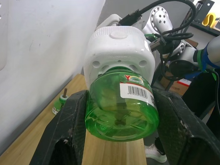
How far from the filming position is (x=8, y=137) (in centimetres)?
28.5

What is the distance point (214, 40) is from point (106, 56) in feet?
1.027

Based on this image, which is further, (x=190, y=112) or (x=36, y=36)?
(x=36, y=36)

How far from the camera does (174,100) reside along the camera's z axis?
0.073m

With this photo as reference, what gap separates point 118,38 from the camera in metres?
0.105

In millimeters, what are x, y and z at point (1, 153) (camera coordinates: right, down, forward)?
(-209, 136, 277)

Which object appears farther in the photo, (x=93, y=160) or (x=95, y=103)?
(x=93, y=160)

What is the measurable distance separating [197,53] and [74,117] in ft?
1.145

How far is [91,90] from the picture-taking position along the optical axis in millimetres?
88

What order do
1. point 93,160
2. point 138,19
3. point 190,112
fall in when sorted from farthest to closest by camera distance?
point 93,160, point 138,19, point 190,112

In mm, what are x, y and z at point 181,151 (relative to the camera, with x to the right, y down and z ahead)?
(30, 29, 62)

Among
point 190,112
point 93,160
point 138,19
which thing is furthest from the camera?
point 93,160

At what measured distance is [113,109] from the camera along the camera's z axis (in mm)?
71

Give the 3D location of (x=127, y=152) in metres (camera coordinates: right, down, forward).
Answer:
(0.040, 0.163, 0.343)

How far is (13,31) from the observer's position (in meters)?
0.199

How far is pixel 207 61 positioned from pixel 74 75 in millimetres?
491

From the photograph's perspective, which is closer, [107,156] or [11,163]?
[11,163]

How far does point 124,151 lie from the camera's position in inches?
13.38

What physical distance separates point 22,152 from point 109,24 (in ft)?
0.879

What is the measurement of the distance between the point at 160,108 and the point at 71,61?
19.68 inches

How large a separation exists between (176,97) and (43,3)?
269mm

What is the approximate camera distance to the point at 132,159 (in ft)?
1.089

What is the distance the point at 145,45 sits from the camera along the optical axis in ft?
0.345
